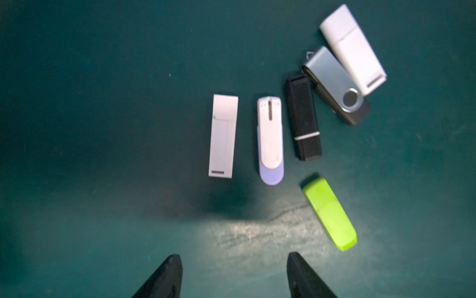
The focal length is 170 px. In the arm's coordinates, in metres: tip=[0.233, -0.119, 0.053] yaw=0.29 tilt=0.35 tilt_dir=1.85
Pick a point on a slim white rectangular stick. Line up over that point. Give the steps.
Slim white rectangular stick: pixel (223, 135)
Going straight down, the gripper lands at: (236, 213)
Error right in the image ~ -0.009 m
Error up in the image ~ 0.060 m
Image right, in the arm's axes = (cos(yaw), sin(yaw)) = (cos(0.29), sin(0.29)) = (0.958, 0.286)
Image up, in the arm's axes = (-sin(yaw), cos(yaw)) = (-0.286, 0.958)
Move = error right * image right + error up * image up = -0.009 * (0.958, 0.286) + 0.060 * (-0.286, 0.958) = (-0.026, 0.055) m
Goal = tip + move = (0.233, -0.119) + (-0.026, 0.055) = (0.207, -0.064) m
Distance to move = sqrt((-0.026)**2 + 0.055**2) = 0.061 m
Lined up already (within 0.02 m)? 0.061 >= 0.02, so no
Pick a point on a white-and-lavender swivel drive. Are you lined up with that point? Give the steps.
White-and-lavender swivel drive: pixel (270, 140)
Going straight down, the gripper lands at: (236, 213)
Error right in the image ~ 0.025 m
Error up in the image ~ 0.057 m
Image right, in the arm's axes = (cos(yaw), sin(yaw)) = (cos(0.29), sin(0.29)) = (0.958, 0.286)
Image up, in the arm's axes = (-sin(yaw), cos(yaw)) = (-0.286, 0.958)
Move = error right * image right + error up * image up = 0.025 * (0.958, 0.286) + 0.057 * (-0.286, 0.958) = (0.008, 0.062) m
Goal = tip + move = (0.233, -0.119) + (0.008, 0.062) = (0.241, -0.057) m
Distance to move = sqrt(0.008**2 + 0.062**2) = 0.063 m
Lined up (within 0.02 m)? 0.063 >= 0.02, so no
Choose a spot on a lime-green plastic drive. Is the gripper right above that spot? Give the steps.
Lime-green plastic drive: pixel (330, 214)
Going straight down, the gripper lands at: (236, 213)
Error right in the image ~ 0.074 m
Error up in the image ~ 0.003 m
Image right, in the arm's axes = (cos(yaw), sin(yaw)) = (cos(0.29), sin(0.29)) = (0.958, 0.286)
Image up, in the arm's axes = (-sin(yaw), cos(yaw)) = (-0.286, 0.958)
Move = error right * image right + error up * image up = 0.074 * (0.958, 0.286) + 0.003 * (-0.286, 0.958) = (0.070, 0.024) m
Goal = tip + move = (0.233, -0.119) + (0.070, 0.024) = (0.303, -0.095) m
Distance to move = sqrt(0.070**2 + 0.024**2) = 0.074 m
Lined up (within 0.02 m)? 0.074 >= 0.02, so no
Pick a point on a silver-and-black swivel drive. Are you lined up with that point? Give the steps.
Silver-and-black swivel drive: pixel (336, 85)
Going straight down, the gripper lands at: (236, 213)
Error right in the image ~ 0.071 m
Error up in the image ~ 0.094 m
Image right, in the arm's axes = (cos(yaw), sin(yaw)) = (cos(0.29), sin(0.29)) = (0.958, 0.286)
Image up, in the arm's axes = (-sin(yaw), cos(yaw)) = (-0.286, 0.958)
Move = error right * image right + error up * image up = 0.071 * (0.958, 0.286) + 0.094 * (-0.286, 0.958) = (0.041, 0.110) m
Goal = tip + move = (0.233, -0.119) + (0.041, 0.110) = (0.274, -0.009) m
Distance to move = sqrt(0.041**2 + 0.110**2) = 0.117 m
Lined up (within 0.02 m)? 0.117 >= 0.02, so no
